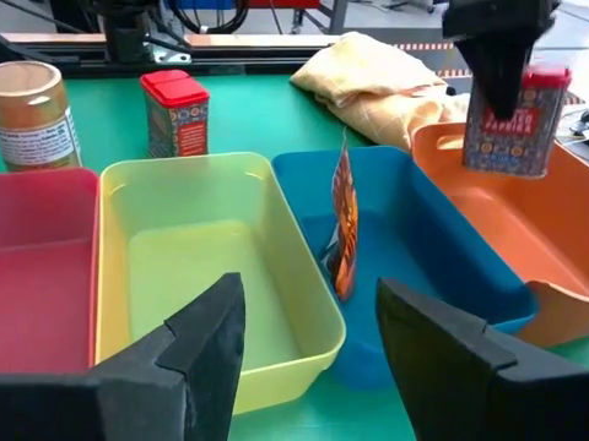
The Euclidean distance from the gripper fingertips to the dark packet at (344,233) is 0.119 metres.
Compared with the jaws, the blue tray at (454,262) is off to the right.
Depth-wise, along the approach, the blue tray at (454,262) lies in front of the fingers by 0.180 metres.
